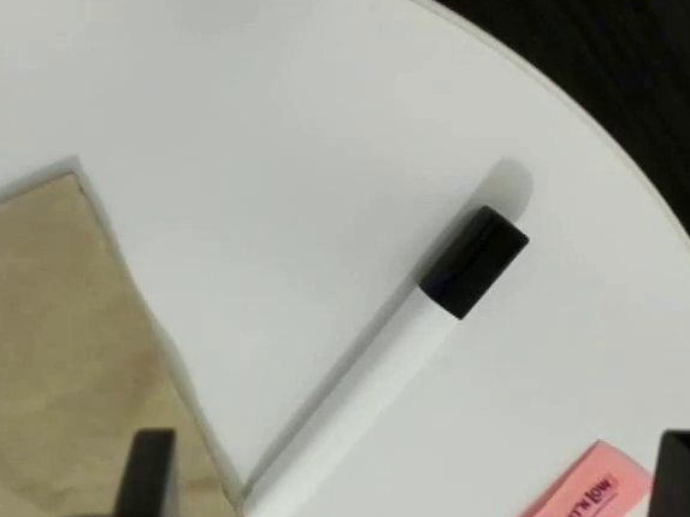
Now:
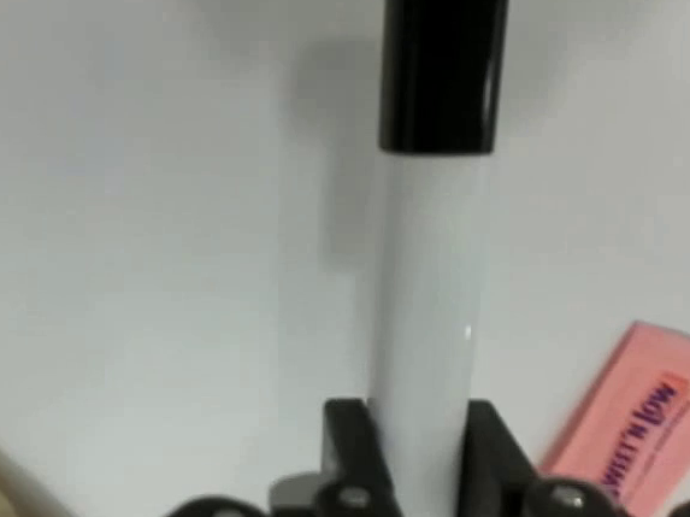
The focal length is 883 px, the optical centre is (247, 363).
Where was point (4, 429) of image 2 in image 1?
[227, 427]
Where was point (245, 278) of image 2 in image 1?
[399, 370]
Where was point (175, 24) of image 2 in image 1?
[410, 227]
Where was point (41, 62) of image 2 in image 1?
[333, 229]
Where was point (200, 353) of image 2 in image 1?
[358, 407]
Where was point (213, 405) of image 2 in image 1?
[354, 439]
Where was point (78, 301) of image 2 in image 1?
[300, 362]
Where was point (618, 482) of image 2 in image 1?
out of view
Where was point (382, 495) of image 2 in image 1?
on the gripper
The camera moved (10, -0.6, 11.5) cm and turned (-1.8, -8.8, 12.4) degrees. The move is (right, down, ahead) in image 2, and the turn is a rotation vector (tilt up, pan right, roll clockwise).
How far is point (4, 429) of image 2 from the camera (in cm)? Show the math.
In image 1: (227, 427)
Lens distortion: small
Corrected for the turn = (227, 427) rotated by (1.8, 8.8, -12.4) degrees = (374, 388)
Disparity in x = 374 - 4 = 370 px
Pixels from centre = 374 - 247 = 127 px
Depth = (focal length × move right - pixels from centre × move ahead) / disparity = (883 × 10 - 127 × 11.5) / 370 = (8830 - 1460.5) / 370 = 7369.5 / 370 = 19.9 cm
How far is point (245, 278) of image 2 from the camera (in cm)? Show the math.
In image 1: (399, 370)
Lens distortion: small
Corrected for the turn = (399, 370) rotated by (1.8, 8.8, -12.4) degrees = (537, 293)
Disparity in x = 537 - 245 = 292 px
Pixels from centre = 537 - 247 = 290 px
Depth = (focal length × move right - pixels from centre × move ahead) / disparity = (883 × 10 - 290 × 11.5) / 292 = (8830 - 3335) / 292 = 5495 / 292 = 18.8 cm
